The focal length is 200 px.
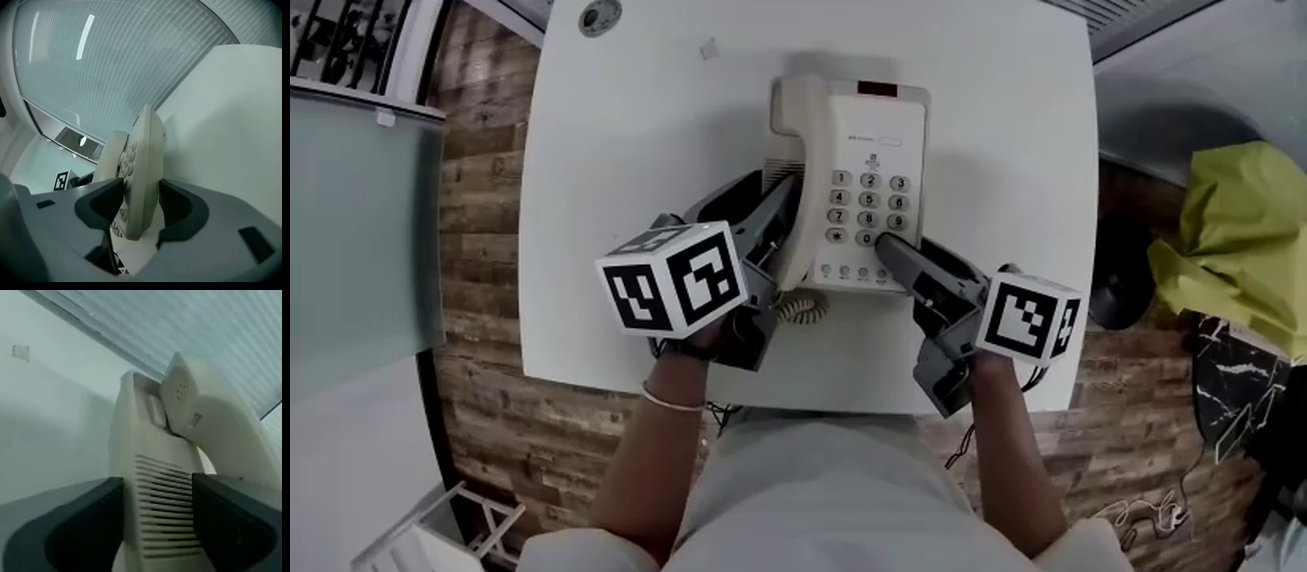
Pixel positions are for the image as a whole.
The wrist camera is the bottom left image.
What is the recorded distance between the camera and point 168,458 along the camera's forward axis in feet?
0.401

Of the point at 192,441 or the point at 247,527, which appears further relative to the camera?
the point at 192,441

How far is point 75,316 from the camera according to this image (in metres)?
0.332

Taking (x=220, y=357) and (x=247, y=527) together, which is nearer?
(x=247, y=527)

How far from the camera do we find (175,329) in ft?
1.227

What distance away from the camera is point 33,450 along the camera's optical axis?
0.530 ft

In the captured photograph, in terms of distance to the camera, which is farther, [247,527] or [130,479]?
[130,479]

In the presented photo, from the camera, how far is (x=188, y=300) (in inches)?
12.91

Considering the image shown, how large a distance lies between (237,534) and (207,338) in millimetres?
409

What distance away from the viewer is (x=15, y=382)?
181 millimetres

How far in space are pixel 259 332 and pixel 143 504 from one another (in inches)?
18.50

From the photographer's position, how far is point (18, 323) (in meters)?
0.223

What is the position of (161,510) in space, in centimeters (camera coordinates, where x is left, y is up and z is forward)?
(-1.0, -4.2, 11.2)

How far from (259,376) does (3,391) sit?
1.838ft

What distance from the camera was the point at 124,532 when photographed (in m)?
0.111

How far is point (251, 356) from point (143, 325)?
28.2cm

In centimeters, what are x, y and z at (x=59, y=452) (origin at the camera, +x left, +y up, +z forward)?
(7.0, -2.1, 17.8)
